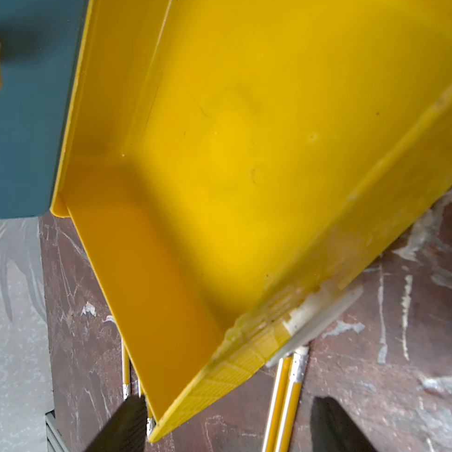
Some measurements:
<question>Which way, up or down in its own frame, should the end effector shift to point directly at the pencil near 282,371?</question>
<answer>Down</answer>
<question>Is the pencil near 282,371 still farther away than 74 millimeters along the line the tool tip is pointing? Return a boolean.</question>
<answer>False</answer>
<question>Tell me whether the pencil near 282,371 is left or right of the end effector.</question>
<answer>Right</answer>
